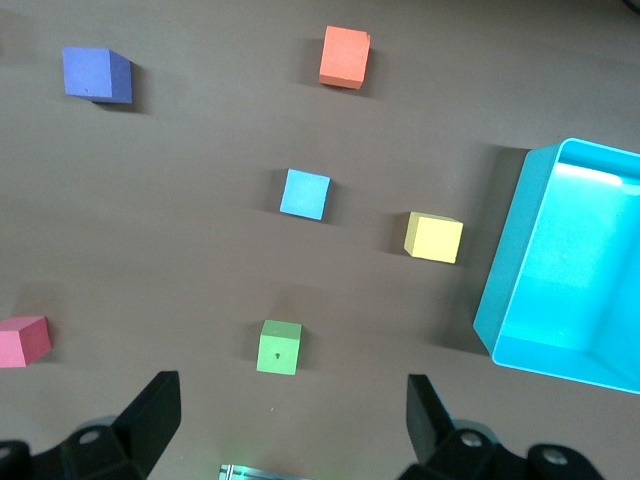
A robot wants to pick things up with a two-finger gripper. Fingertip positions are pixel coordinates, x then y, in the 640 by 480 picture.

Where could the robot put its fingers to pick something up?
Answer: [[255, 342], [304, 348]]

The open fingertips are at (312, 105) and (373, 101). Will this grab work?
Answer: No

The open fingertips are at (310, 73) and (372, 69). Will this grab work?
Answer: Yes

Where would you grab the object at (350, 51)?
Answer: [[315, 55], [371, 65]]

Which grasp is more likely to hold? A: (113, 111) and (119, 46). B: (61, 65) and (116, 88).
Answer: A

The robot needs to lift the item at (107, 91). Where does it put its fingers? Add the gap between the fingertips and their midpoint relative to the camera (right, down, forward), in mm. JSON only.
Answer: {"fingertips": [[99, 44], [103, 109]], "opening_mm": 86, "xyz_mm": [-313, -232, 543]}

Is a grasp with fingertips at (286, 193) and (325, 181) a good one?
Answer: No

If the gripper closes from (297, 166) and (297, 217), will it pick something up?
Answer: Yes

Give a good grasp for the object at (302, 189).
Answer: [[279, 187], [331, 199]]

